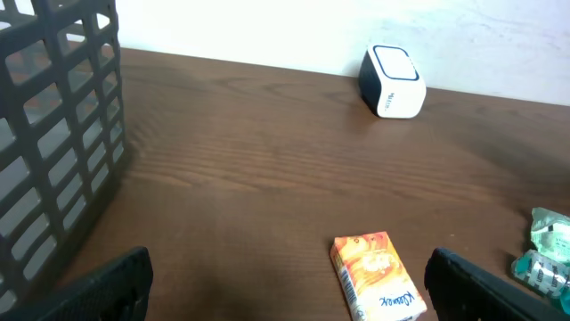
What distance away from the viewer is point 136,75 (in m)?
0.471

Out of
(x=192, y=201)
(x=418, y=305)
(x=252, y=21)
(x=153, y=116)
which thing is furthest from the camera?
(x=252, y=21)

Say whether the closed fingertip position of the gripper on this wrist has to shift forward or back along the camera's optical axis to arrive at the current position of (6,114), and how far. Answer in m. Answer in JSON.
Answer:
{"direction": "forward", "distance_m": 0.034}

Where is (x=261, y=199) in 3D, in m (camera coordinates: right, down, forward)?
(-0.028, 0.042, 0.316)

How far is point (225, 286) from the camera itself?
23.8 centimetres

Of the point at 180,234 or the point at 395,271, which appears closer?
the point at 395,271

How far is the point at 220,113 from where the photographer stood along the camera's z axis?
427mm

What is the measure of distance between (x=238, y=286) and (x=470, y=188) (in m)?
0.339

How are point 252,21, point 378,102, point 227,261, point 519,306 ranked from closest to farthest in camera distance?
point 519,306, point 227,261, point 378,102, point 252,21

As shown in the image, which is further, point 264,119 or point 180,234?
point 264,119

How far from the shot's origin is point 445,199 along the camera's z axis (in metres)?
0.370

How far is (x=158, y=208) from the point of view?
28.4 cm

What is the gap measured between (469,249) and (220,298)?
0.267 metres

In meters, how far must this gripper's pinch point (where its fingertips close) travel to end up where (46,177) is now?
0.156

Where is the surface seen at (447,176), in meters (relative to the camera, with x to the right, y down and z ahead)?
(0.228, 0.022, 0.409)

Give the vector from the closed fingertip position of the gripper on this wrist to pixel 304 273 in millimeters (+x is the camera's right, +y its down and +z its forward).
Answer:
(16, 67, 164)

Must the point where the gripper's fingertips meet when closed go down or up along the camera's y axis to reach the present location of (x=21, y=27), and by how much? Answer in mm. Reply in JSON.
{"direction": "up", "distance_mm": 94}

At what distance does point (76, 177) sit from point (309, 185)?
0.228 metres

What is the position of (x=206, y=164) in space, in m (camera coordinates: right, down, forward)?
(-0.096, 0.004, 0.342)

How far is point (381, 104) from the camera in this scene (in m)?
0.481

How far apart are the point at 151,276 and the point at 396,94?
461 millimetres

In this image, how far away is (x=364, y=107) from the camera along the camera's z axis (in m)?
0.522

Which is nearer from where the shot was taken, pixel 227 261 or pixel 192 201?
pixel 227 261

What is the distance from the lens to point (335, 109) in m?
0.497

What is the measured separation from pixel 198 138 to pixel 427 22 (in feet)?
1.654

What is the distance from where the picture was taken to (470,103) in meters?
0.625

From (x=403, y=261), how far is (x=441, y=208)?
0.109m
